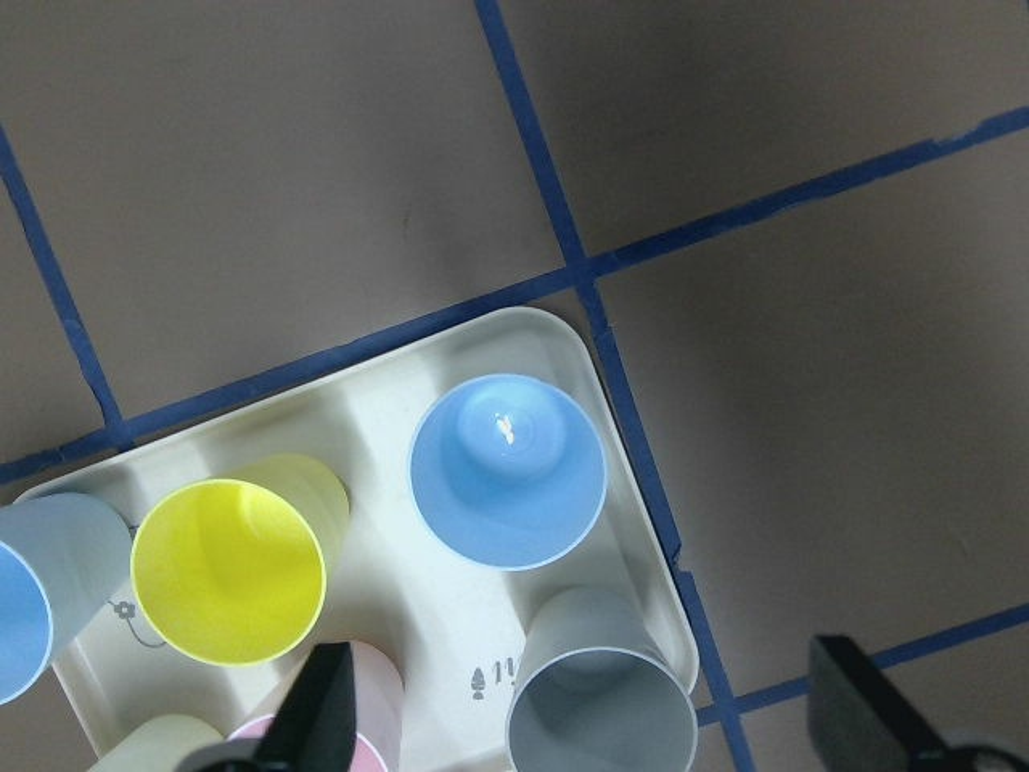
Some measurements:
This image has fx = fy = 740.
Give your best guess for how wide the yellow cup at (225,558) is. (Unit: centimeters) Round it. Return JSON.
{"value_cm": 8}

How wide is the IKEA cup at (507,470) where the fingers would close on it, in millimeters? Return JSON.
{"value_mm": 79}

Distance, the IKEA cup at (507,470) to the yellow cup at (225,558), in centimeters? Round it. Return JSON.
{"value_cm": 13}

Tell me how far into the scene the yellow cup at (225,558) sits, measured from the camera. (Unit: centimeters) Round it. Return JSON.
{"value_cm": 33}

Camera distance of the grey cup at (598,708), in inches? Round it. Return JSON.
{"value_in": 14}

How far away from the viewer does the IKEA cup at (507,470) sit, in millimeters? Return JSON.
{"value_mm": 353}

